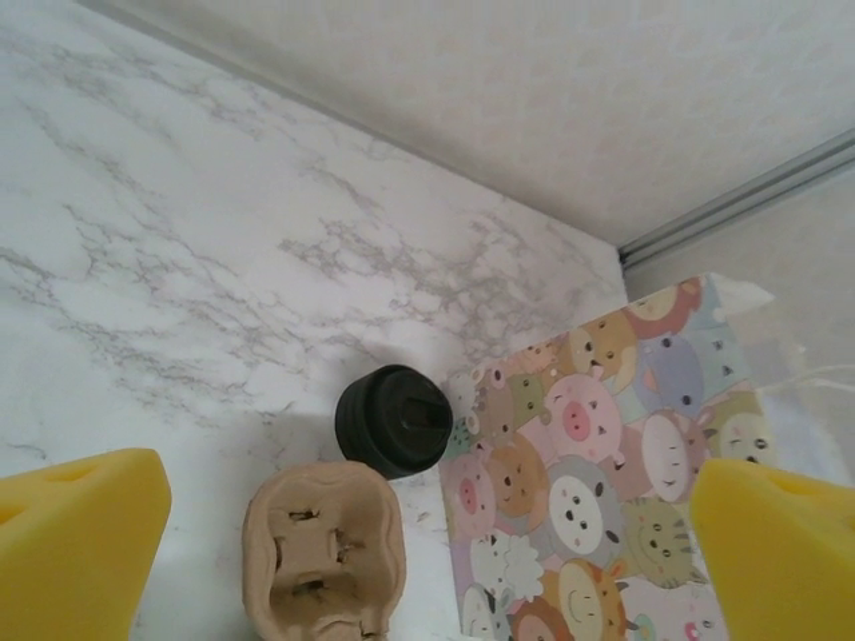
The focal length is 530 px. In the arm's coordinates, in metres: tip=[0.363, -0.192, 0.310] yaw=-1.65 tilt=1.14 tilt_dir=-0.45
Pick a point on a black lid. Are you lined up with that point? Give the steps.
Black lid: at (393, 414)
Where the gripper would land, going straight down: (114, 554)
Offset right in the picture ≈ 0.154 m
Offset up in the picture ≈ 0.106 m
Picture right, in the arm's axes = (cos(yaw), sin(yaw)) = (cos(-1.65), sin(-1.65)) = (-0.079, -0.997)
Picture up, in the arm's axes = (-sin(yaw), cos(yaw)) = (0.997, -0.079)
Move = offset right × picture right + offset up × picture up = 0.154 × (-0.079, -0.997) + 0.106 × (0.997, -0.079) = (0.094, -0.162) m
Goal = tip + move = (0.363, -0.192) + (0.094, -0.162) = (0.457, -0.354) m
Distance to move = √(0.094² + (-0.162)²) = 0.187 m
Lined up (within 0.02 m)? 0.187 ≥ 0.02, so no
